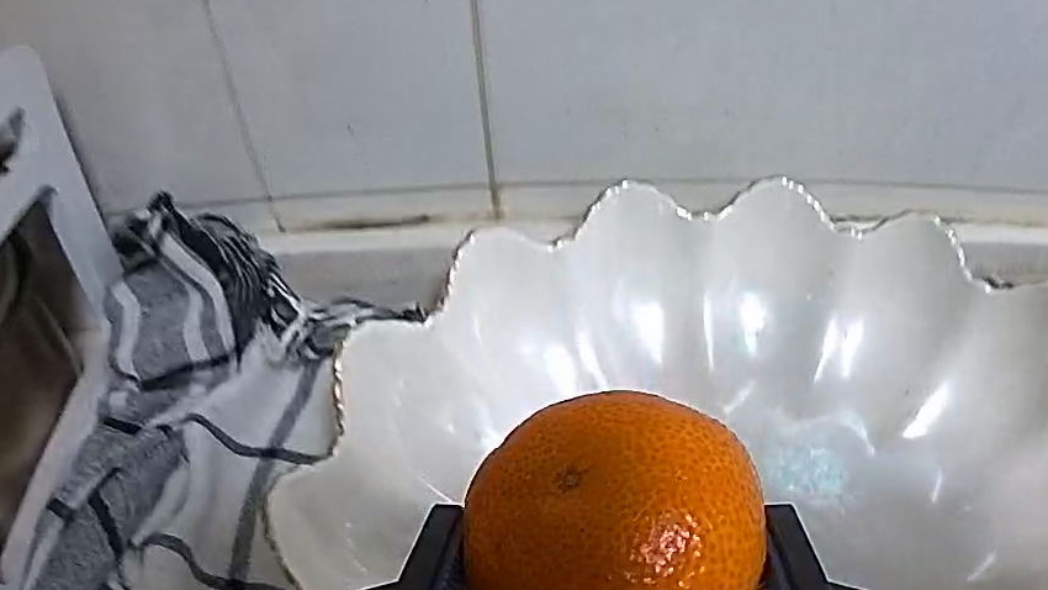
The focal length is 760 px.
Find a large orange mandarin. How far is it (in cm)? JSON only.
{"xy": [615, 517], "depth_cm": 9.7}
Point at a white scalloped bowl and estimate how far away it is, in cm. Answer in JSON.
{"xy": [930, 417], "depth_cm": 28.1}
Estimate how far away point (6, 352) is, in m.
0.238
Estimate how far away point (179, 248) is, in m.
0.276
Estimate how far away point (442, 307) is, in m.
0.257
